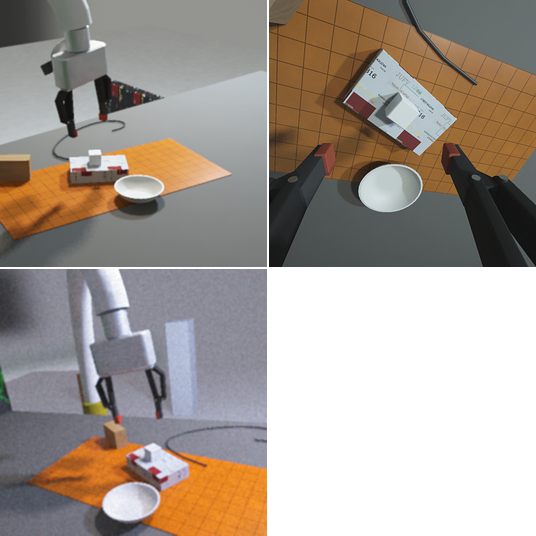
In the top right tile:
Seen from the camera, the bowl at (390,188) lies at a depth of 308 millimeters.
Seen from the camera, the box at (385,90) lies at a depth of 204 millimeters.
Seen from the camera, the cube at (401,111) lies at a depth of 190 millimeters.
